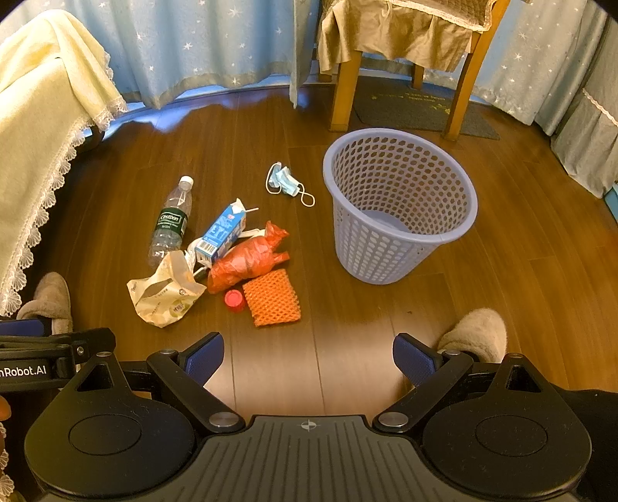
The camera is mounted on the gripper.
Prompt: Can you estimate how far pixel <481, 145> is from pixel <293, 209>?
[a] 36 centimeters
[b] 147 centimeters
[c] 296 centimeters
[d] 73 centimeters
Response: d

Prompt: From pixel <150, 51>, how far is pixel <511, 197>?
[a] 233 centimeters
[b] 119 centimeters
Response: b

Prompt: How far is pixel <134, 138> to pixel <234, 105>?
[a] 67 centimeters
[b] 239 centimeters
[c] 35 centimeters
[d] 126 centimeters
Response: c

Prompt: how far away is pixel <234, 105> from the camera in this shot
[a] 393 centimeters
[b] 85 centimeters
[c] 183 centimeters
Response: b

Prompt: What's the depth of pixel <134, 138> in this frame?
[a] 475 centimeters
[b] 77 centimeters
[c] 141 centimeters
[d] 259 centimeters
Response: b

